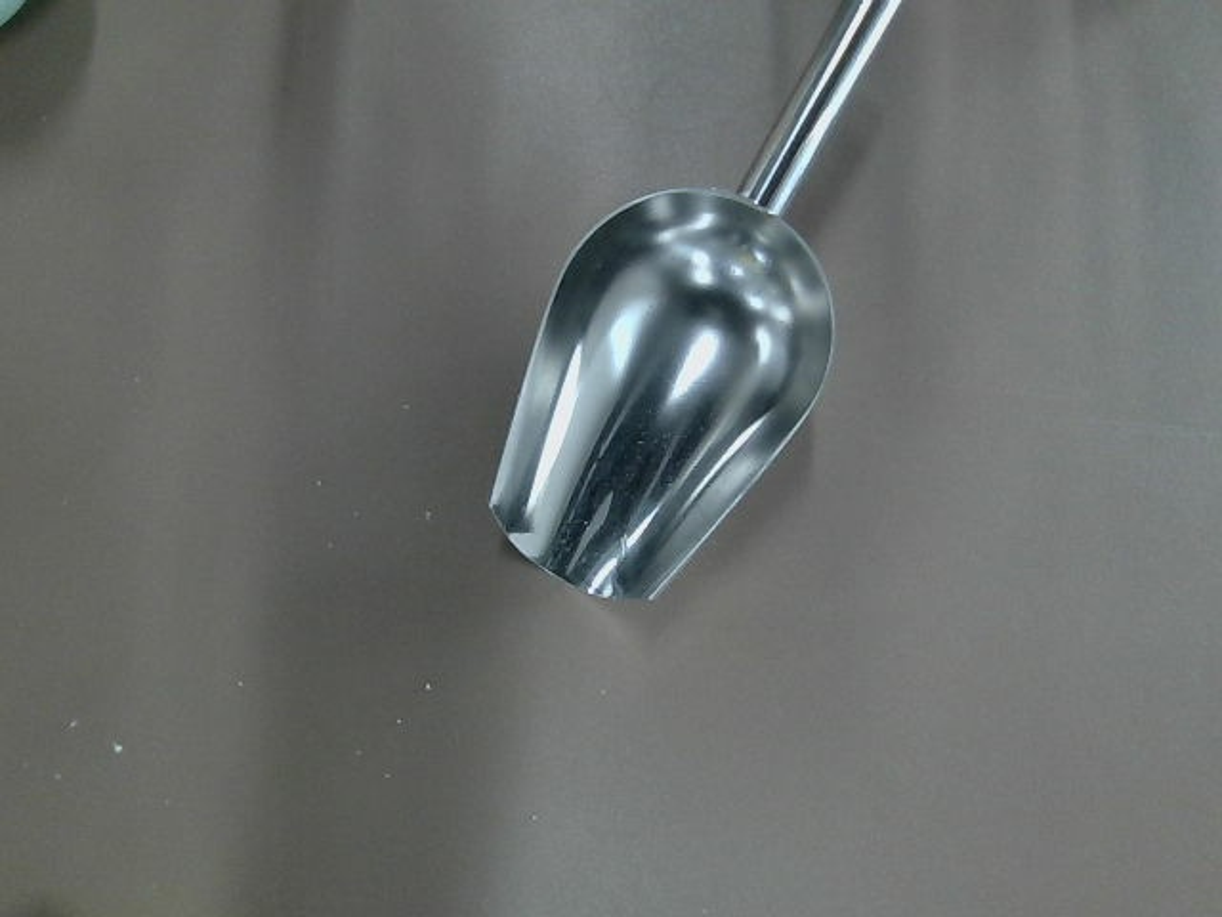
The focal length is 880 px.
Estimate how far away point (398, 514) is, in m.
0.332
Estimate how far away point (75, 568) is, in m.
0.332
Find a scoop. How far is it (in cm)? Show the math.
Location: (680, 358)
Endpoints: (584, 239), (830, 327)
Apparent size = sqrt((830 - 584)^2 + (327 - 239)^2) = 261 px
Actual size ≈ 8.8 cm
Depth = focal length * actual size / apparent size = 880 * 8.8 / 261 = 29.7 cm
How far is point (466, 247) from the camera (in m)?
0.341
